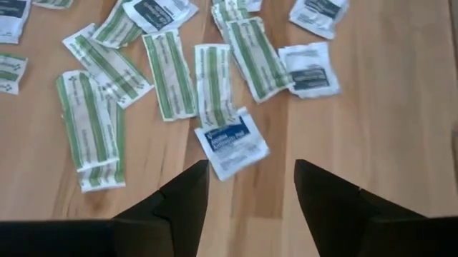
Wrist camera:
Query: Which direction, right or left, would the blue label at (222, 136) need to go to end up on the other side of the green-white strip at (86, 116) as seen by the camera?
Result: Left.
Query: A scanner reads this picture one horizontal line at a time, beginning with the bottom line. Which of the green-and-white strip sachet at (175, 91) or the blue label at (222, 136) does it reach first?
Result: The blue label.
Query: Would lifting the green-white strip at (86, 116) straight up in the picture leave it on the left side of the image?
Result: Yes.
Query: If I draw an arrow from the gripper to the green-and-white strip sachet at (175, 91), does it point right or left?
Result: Left.
